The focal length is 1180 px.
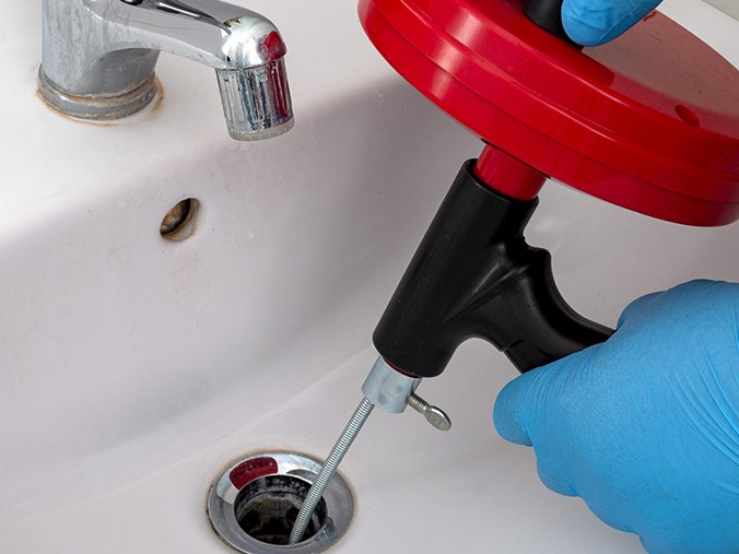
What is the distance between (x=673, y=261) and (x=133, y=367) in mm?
288

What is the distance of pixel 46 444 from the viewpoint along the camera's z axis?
1.79 feet

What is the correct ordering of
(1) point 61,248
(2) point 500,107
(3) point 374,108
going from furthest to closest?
(3) point 374,108
(1) point 61,248
(2) point 500,107

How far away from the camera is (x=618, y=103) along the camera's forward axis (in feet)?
1.38

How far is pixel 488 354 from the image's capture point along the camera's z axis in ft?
2.15

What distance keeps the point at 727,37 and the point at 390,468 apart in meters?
0.31

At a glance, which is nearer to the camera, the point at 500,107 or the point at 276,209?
the point at 500,107

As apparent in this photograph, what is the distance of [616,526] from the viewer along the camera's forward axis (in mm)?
513

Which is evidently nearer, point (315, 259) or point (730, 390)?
point (730, 390)

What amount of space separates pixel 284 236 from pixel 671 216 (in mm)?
225

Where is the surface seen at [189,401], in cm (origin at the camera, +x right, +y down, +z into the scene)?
(-9, 6, 61)

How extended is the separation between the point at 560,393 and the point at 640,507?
0.18ft

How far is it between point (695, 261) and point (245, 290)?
0.24 m

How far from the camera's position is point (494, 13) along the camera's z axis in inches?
17.2

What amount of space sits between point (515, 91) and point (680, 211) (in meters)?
0.08

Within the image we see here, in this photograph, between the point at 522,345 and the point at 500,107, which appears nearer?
the point at 500,107

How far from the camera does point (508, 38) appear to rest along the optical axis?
426 mm

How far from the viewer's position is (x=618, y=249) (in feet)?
2.12

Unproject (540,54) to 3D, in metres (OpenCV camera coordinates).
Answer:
(0.06, -0.08, 0.43)

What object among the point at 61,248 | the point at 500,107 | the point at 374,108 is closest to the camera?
the point at 500,107

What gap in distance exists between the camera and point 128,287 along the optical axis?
0.55m

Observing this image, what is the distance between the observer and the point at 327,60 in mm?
607

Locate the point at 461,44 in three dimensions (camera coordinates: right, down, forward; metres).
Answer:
(0.03, -0.09, 0.43)
